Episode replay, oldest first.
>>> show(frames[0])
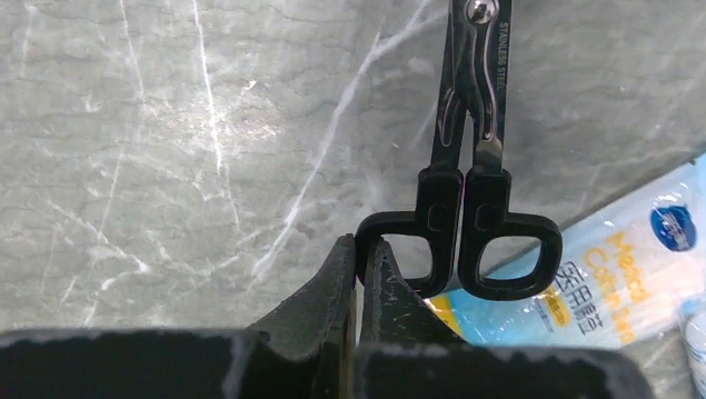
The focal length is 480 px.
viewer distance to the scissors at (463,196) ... 133 millimeters
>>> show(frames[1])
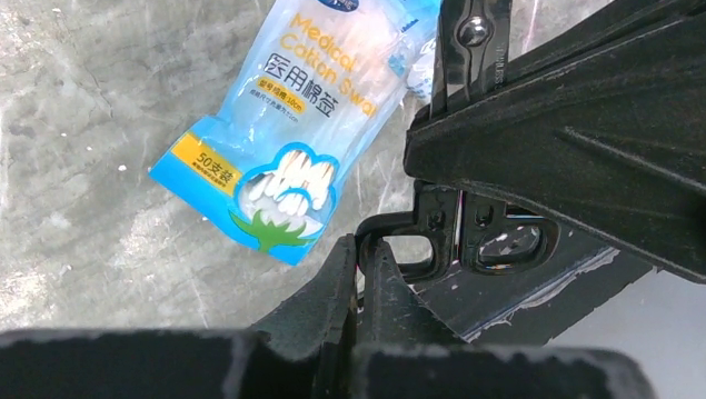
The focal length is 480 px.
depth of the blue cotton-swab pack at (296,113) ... 234 millimeters
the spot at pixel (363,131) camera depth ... 264 millimeters
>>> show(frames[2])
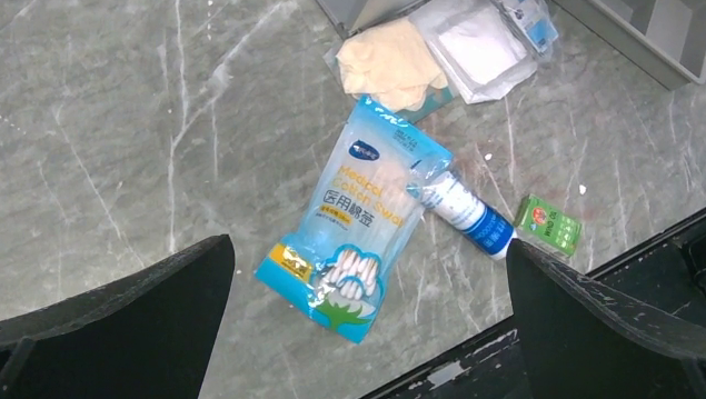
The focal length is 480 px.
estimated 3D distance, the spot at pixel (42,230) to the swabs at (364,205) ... 211 millimeters
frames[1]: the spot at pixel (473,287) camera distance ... 340 millimeters
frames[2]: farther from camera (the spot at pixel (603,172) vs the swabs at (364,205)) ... the spot at pixel (603,172)
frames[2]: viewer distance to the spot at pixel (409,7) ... 428 millimeters
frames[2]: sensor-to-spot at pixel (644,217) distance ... 463 millimeters
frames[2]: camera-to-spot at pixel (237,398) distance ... 329 millimeters
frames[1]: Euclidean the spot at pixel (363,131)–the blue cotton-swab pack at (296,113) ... 45 millimeters
